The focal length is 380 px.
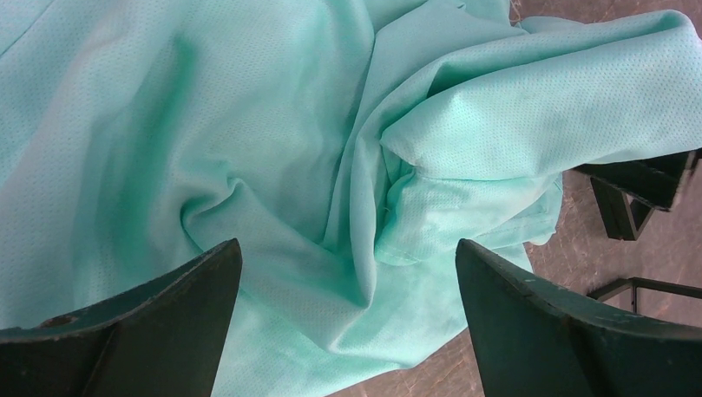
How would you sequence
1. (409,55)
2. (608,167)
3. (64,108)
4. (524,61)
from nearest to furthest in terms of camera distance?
(64,108)
(524,61)
(409,55)
(608,167)

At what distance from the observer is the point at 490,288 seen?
0.367ft

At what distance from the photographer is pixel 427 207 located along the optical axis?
17.7 cm

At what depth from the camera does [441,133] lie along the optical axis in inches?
6.16

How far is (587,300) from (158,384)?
10.2 cm

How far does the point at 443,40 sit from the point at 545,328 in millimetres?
143

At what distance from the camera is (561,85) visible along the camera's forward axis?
0.465 feet

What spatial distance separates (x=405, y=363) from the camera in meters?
0.204

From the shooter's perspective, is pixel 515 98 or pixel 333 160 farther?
pixel 333 160

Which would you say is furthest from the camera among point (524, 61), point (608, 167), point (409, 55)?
point (608, 167)

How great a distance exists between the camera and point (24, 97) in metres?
0.134

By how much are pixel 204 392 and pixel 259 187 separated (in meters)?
0.089

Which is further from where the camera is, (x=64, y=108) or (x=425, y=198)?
(x=425, y=198)

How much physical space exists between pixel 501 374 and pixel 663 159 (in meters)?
0.223

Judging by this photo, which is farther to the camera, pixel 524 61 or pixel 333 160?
pixel 333 160

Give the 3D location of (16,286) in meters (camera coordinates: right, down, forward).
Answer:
(-0.115, 0.030, 0.128)

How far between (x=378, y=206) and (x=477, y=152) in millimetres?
54

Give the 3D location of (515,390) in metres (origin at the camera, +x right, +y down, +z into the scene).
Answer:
(0.042, 0.050, 0.095)

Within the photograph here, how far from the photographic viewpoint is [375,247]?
19.3cm

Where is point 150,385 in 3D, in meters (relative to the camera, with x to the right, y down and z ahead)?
(-0.044, 0.041, 0.082)

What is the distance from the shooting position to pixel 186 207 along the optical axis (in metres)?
0.157

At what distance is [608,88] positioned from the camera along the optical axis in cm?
13.9

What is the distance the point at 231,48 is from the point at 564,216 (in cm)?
28.4
